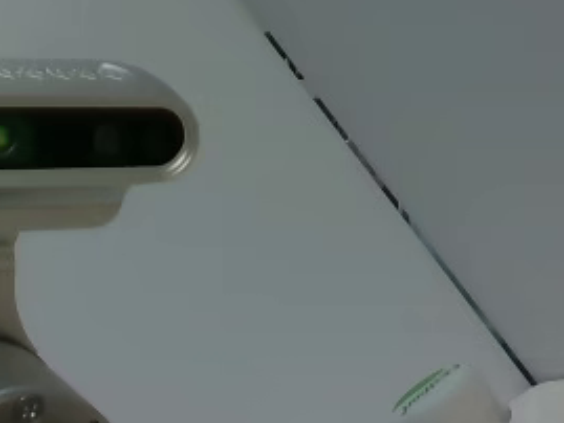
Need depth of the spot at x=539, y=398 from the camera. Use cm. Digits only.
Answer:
93.8
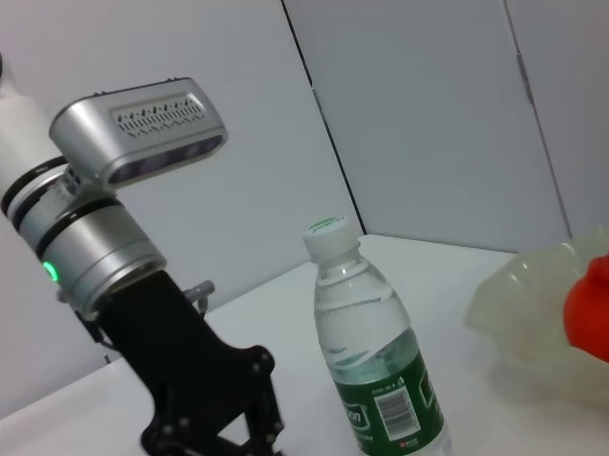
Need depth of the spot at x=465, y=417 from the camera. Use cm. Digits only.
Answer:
50.7
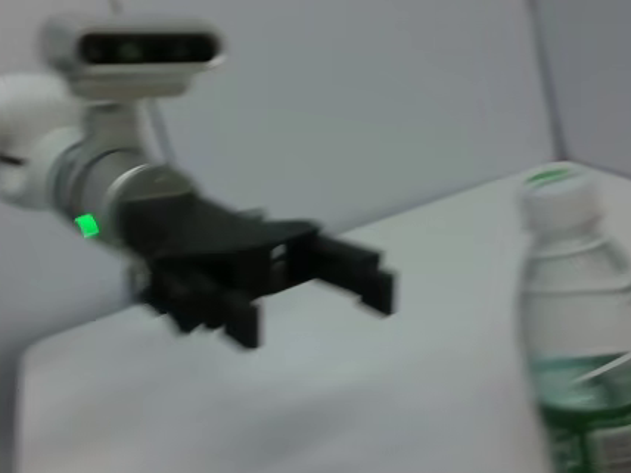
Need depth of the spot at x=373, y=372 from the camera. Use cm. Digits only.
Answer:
64.3
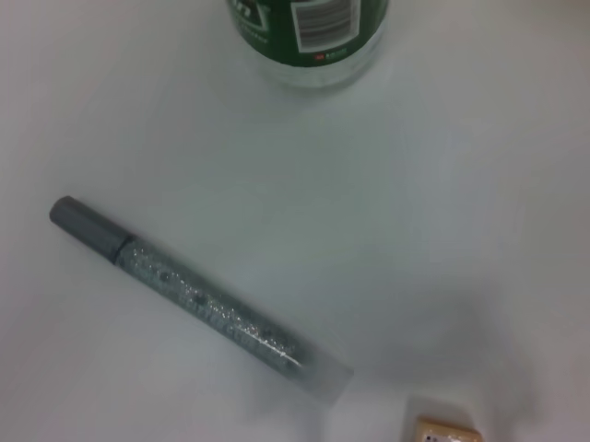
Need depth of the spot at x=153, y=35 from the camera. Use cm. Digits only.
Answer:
23.7
